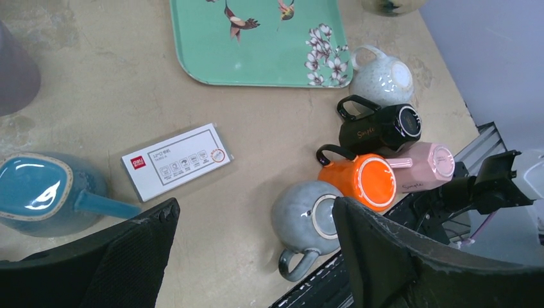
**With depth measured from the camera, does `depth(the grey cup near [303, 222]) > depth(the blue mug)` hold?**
Yes

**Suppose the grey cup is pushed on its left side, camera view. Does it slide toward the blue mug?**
No

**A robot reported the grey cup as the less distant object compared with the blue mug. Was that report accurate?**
No

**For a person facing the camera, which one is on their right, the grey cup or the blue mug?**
The blue mug

